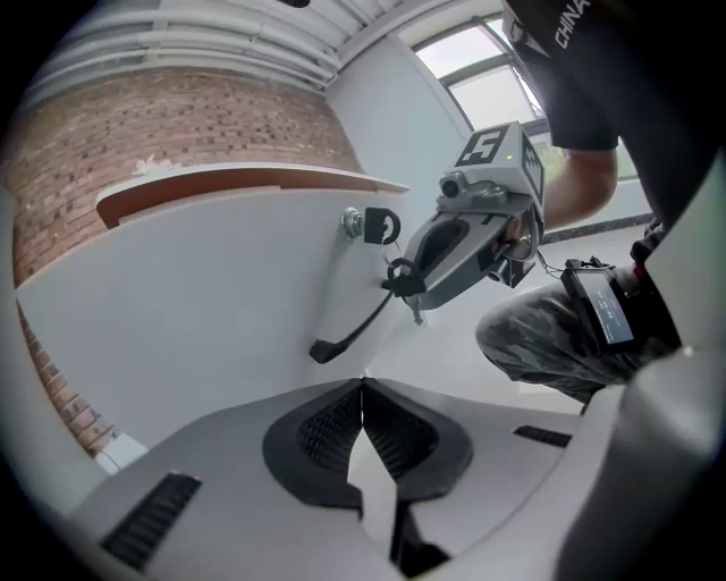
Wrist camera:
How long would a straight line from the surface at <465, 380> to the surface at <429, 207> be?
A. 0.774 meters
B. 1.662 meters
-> B.
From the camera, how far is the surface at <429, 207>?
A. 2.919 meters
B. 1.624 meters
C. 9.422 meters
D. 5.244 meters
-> B.
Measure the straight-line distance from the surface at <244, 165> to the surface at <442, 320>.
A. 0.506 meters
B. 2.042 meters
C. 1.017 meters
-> C.
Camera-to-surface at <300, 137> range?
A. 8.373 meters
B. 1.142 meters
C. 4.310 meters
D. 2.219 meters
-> B.
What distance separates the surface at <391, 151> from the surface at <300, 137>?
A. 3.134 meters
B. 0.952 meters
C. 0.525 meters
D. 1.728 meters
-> B.
